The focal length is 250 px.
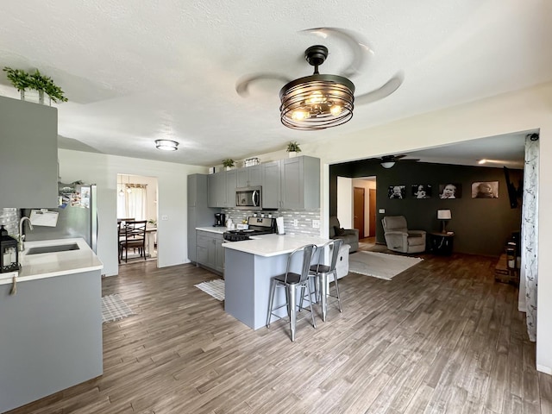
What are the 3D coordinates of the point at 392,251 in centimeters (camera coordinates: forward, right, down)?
(730, 347, 132)

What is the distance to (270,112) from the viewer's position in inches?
108

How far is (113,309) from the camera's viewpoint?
132 inches

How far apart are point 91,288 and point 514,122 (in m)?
3.95

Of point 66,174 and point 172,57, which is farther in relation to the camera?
point 66,174

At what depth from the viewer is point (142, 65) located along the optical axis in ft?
5.92

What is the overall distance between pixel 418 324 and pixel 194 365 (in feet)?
8.36

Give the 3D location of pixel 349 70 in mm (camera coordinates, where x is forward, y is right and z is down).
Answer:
(1873, 562, -1043)

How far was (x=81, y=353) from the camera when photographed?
6.47 ft

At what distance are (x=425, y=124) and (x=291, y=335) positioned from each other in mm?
2758

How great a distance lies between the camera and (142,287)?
13.8 feet

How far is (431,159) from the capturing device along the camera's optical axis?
657 centimetres

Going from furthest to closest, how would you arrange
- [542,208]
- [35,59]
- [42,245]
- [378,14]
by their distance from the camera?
[42,245] > [542,208] > [35,59] > [378,14]

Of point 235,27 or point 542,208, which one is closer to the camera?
point 235,27

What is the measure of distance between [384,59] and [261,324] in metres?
2.81

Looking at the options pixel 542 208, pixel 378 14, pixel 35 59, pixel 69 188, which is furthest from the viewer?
pixel 69 188

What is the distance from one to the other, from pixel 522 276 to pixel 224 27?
4583mm

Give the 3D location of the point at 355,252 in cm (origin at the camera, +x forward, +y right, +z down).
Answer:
(710, 231, 131)

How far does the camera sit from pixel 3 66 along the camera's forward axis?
70.5 inches

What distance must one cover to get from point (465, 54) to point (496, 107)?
1.00 meters

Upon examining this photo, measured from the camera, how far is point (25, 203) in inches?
68.1

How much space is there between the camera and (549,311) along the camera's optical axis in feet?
6.72
